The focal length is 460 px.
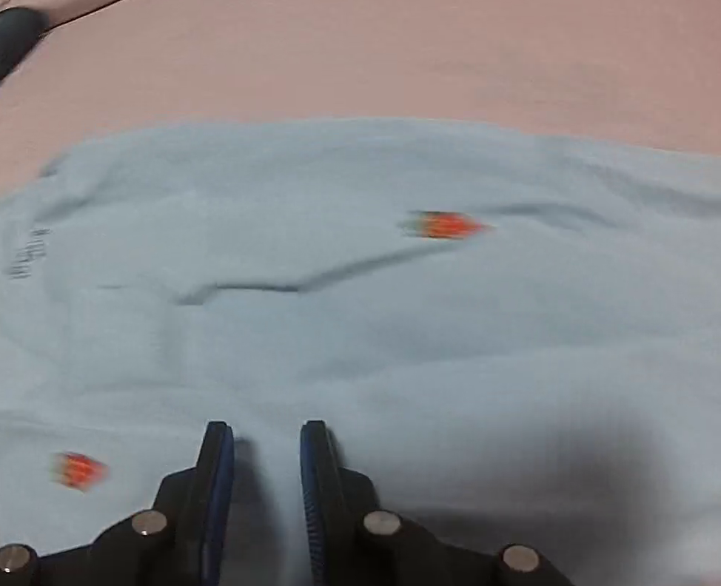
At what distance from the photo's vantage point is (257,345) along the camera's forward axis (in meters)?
0.126

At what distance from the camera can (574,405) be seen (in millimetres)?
106

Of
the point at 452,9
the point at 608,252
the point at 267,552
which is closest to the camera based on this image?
the point at 267,552

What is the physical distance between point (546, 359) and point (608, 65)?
184 millimetres

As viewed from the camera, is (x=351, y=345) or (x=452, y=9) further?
(x=452, y=9)

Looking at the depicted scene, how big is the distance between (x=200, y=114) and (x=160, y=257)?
11.7 cm

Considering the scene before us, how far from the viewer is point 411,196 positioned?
0.474 ft

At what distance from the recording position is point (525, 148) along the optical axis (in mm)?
146

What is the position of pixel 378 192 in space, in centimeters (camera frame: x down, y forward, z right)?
(-3.3, 14.7, 0.7)

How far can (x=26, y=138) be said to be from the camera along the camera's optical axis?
26.6 centimetres

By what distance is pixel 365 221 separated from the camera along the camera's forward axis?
141 millimetres

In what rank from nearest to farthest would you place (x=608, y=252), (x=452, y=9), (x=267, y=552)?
(x=267, y=552) → (x=608, y=252) → (x=452, y=9)

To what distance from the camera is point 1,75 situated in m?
0.417

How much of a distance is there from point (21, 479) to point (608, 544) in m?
0.171

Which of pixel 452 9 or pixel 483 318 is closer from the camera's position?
pixel 483 318

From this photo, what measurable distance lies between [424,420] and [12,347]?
5.93 inches

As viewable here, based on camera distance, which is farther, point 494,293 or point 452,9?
point 452,9

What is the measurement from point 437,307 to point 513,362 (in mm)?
26

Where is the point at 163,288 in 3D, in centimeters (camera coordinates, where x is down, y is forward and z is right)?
(-0.2, 13.7, -6.3)

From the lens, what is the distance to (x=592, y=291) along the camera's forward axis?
0.121m

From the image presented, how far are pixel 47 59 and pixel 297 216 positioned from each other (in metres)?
0.495

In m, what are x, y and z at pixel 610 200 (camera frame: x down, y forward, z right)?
(-0.032, 0.137, 0.087)

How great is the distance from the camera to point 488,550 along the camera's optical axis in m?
0.092
